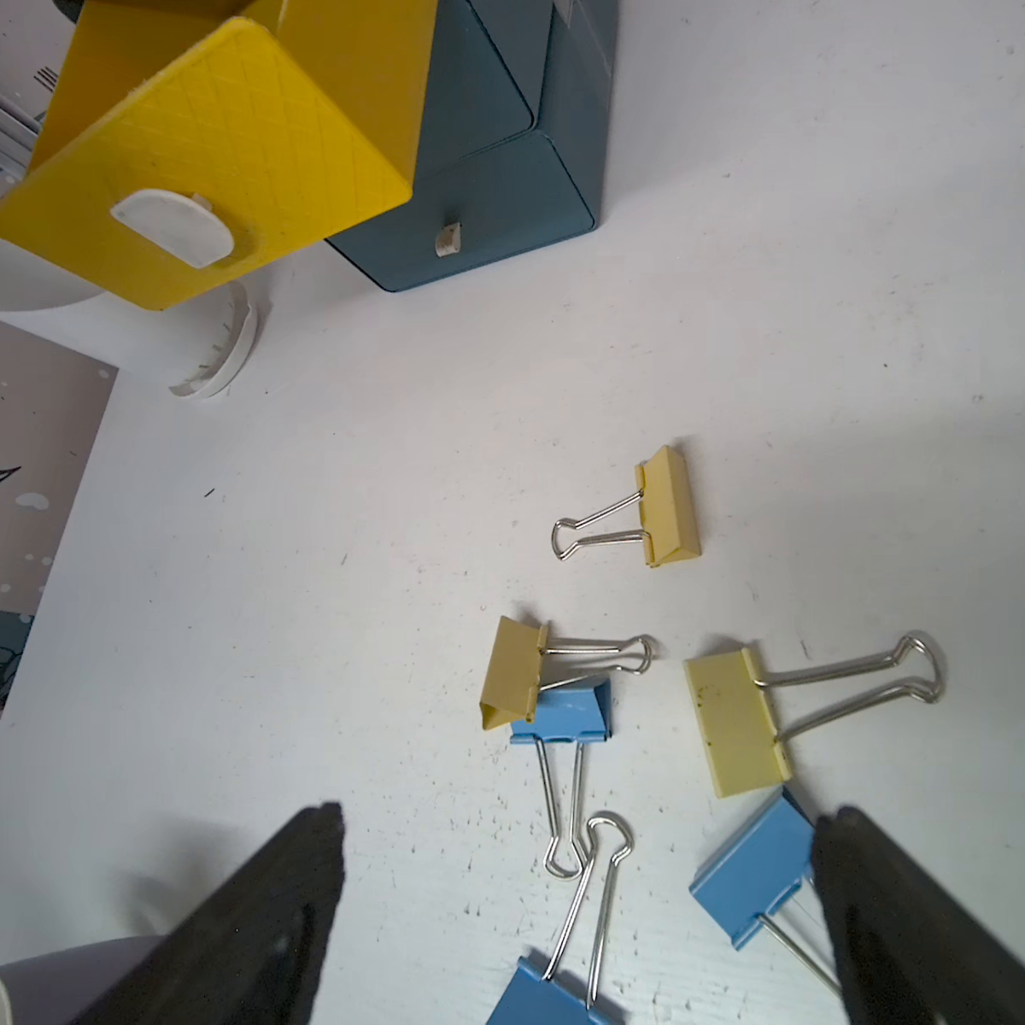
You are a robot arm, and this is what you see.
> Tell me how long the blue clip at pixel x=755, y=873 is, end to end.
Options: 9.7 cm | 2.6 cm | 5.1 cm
5.1 cm
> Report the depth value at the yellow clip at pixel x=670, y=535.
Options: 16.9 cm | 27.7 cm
27.7 cm
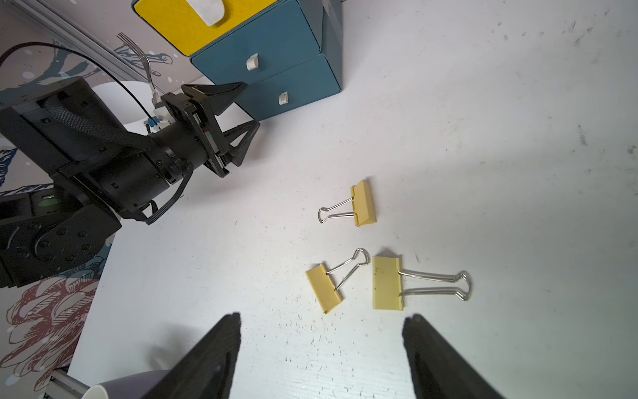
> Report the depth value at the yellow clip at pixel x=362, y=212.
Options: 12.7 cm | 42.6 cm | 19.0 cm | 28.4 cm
28.4 cm
